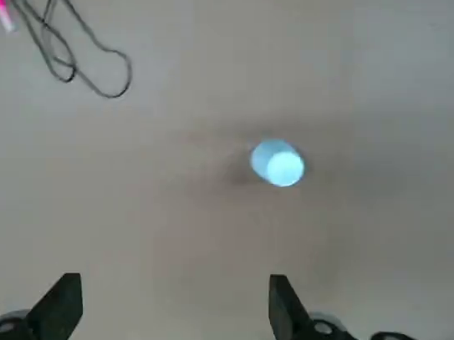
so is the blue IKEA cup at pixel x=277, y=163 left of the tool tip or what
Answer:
no
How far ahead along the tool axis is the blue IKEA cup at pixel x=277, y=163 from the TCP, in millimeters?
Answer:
353
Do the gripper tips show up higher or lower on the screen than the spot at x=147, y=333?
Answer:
higher
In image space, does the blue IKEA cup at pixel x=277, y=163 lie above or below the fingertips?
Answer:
above
